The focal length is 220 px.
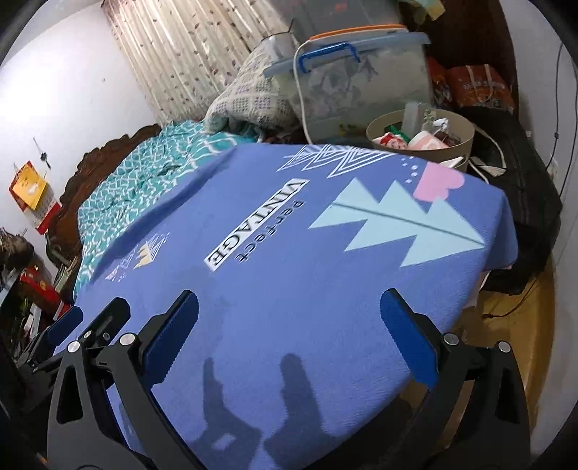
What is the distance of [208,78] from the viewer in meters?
1.314

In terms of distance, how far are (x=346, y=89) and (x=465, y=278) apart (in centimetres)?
52.0

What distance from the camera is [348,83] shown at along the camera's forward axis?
446mm

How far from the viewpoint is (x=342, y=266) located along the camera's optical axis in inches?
7.01

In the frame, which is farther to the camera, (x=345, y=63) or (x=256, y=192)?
(x=345, y=63)

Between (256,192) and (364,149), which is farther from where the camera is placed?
(256,192)

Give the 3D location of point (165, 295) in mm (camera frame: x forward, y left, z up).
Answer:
(249, 160, -83)

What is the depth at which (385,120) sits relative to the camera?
0.412 meters

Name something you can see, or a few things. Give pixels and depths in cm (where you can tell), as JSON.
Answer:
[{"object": "trash bin", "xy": [458, 139]}, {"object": "blue-clothed worktop", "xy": [325, 289], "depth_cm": 16.9}]

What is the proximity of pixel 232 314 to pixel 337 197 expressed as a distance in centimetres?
16.6

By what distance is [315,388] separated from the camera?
0.115m

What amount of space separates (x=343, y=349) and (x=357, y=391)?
3.1cm

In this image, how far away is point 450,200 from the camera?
16.9 centimetres

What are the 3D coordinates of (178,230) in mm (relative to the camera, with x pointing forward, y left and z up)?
(391, 213, 4)

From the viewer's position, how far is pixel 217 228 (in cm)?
31.6

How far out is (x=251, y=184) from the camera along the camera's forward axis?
374 millimetres

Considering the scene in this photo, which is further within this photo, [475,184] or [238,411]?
[475,184]

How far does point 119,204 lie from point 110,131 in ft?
3.877
